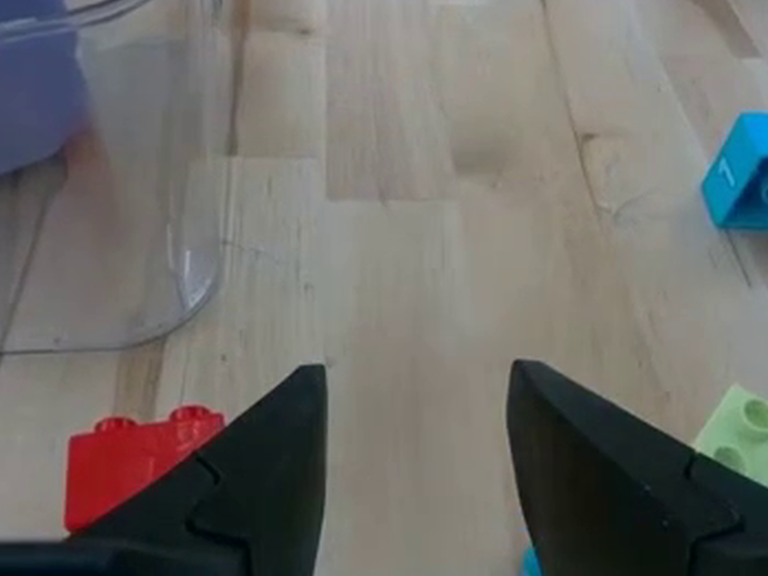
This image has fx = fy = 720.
(1) my fingertips and the red block at (124, 453): how far apart?
Solution: 6.9 centimetres
(2) Relative to my gripper, is the light green block at (751, 438) on the left or the right?
Solution: right
(3) What's the distance from my viewpoint to the light green block at (751, 438)?
Solution: 16.1 centimetres
